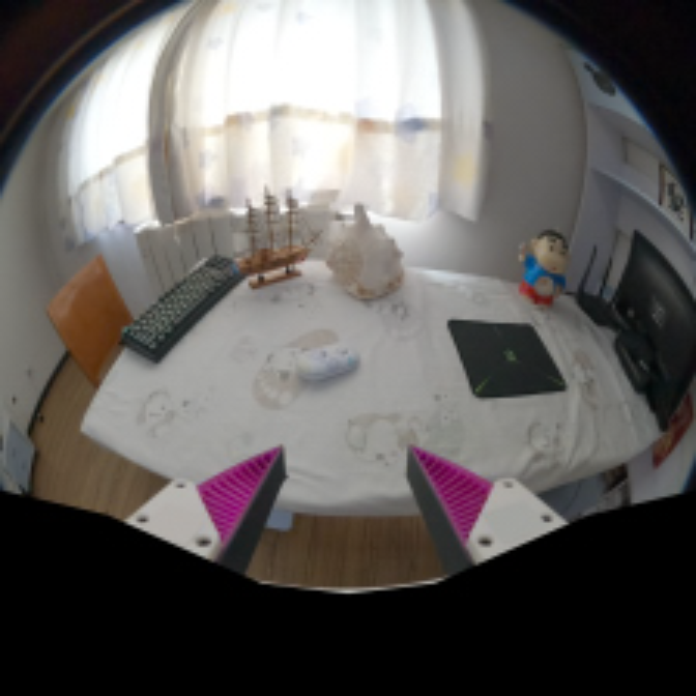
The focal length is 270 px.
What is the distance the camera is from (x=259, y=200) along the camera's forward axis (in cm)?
77.0

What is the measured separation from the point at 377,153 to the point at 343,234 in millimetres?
307

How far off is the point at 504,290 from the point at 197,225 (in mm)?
1045

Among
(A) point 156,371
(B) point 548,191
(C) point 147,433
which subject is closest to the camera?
(C) point 147,433

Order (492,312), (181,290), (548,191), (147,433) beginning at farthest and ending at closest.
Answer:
1. (548,191)
2. (492,312)
3. (181,290)
4. (147,433)

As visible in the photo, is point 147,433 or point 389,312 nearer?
point 147,433

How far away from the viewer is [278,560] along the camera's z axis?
76.8 centimetres

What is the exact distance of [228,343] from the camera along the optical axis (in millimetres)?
475

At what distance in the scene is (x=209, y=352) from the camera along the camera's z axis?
45.3 centimetres

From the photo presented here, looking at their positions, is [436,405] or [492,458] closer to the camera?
[492,458]

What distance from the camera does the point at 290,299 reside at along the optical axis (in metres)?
0.584

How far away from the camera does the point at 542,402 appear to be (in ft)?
1.315

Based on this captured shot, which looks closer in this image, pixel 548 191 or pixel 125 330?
pixel 125 330

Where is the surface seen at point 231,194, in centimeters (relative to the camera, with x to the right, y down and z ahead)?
(-38.7, -50.5, 73.5)

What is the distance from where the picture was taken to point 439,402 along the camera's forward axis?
1.329ft

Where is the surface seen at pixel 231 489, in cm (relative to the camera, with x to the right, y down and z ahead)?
(-5.0, 6.2, 9.8)

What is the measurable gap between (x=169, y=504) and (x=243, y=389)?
342 millimetres

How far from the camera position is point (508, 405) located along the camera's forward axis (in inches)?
15.69

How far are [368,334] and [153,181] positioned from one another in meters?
0.870

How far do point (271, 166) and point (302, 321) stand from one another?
528mm

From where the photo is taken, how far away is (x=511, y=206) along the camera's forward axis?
734mm

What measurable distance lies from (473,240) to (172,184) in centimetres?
106.3

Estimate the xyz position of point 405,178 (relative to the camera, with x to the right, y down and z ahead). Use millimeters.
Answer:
(162, -475, 651)
